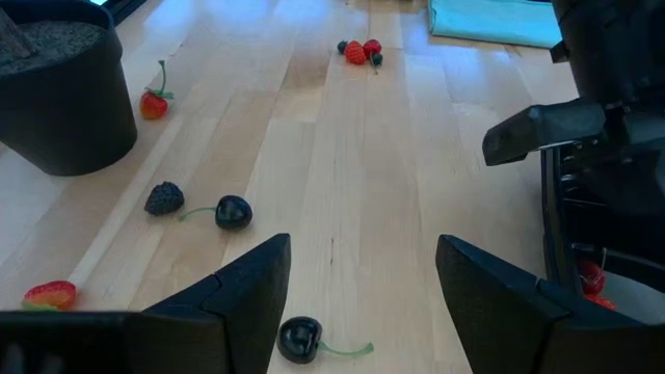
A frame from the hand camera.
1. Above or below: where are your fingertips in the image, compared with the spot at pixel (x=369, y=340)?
above
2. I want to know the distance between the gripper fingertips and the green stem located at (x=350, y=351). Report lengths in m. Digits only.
0.113
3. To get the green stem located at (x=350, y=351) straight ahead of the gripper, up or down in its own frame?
down
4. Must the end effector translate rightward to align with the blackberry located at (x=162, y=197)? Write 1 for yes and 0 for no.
0
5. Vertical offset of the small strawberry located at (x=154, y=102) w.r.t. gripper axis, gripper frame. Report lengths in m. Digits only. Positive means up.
+0.026
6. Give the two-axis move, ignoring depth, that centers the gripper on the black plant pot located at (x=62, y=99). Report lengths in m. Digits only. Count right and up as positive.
(-0.189, +0.037)
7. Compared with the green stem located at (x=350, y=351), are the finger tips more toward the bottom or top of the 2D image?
top
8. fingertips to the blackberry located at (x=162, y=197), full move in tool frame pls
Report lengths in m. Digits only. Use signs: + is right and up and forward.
(-0.135, -0.031, +0.127)
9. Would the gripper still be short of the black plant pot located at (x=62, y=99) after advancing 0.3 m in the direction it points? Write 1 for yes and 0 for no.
0
